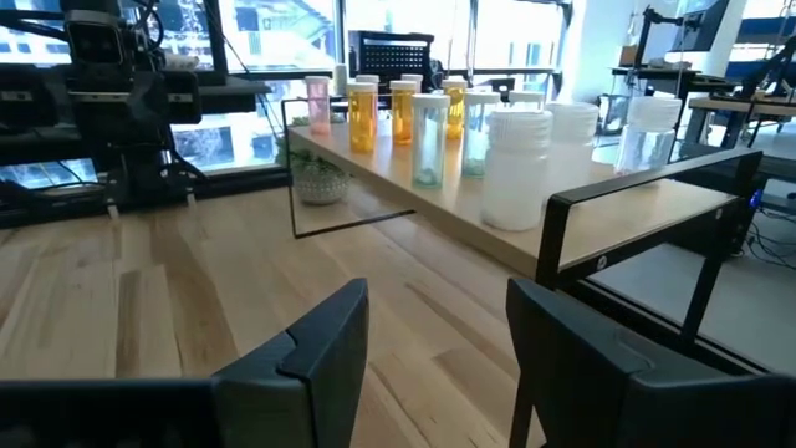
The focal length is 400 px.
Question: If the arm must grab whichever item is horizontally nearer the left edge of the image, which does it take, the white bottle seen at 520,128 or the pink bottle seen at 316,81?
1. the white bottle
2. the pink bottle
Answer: 2

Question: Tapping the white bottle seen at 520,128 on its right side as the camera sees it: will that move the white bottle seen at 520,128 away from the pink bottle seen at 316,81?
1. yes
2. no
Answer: 2

